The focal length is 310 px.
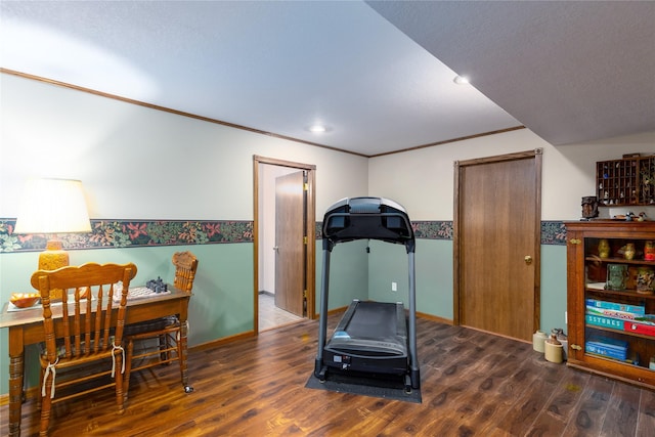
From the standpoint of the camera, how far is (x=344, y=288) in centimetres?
454

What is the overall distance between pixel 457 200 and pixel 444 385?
2195mm

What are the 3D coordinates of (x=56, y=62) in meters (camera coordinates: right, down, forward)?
(-1.81, -1.04, 2.09)

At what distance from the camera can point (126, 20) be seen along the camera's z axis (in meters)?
1.63

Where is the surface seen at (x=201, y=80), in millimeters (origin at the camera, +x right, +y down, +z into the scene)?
(-939, -1027, 2314)

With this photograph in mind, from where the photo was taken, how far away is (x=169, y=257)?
2922 millimetres

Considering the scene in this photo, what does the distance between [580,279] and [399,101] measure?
7.28 ft

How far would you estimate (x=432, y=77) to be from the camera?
7.25ft

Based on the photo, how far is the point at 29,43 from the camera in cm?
185

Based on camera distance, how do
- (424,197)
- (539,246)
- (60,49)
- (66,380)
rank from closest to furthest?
(60,49), (66,380), (539,246), (424,197)

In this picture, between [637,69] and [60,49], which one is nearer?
[637,69]

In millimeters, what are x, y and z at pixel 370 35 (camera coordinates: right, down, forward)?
(241, -1016, 1728)

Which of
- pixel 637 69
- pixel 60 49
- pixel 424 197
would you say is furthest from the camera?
pixel 424 197

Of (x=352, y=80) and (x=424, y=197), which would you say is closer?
(x=352, y=80)

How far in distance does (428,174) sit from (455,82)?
1991 mm

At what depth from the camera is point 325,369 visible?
261cm

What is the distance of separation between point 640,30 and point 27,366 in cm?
404

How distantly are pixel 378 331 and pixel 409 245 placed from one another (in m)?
0.87

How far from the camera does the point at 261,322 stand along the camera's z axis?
3.97 m

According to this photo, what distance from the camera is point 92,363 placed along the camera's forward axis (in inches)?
102

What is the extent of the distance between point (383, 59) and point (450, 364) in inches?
103

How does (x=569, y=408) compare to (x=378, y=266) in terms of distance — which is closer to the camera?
(x=569, y=408)

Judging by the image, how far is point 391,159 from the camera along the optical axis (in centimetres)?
462
